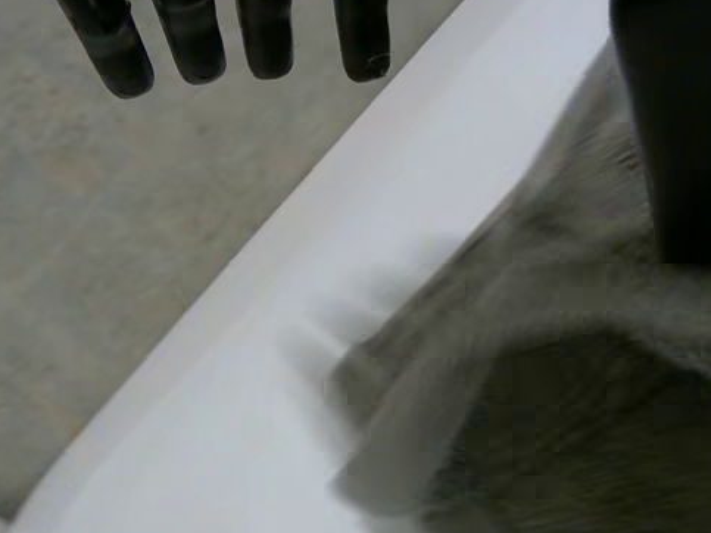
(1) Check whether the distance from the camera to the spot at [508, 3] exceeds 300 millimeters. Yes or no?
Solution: Yes
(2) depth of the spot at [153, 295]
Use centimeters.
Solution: 52.4
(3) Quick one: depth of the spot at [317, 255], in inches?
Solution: 15.2
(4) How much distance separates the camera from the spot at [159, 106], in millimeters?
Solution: 502
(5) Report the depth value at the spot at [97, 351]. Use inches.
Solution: 20.2
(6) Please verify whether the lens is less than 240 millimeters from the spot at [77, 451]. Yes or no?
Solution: No
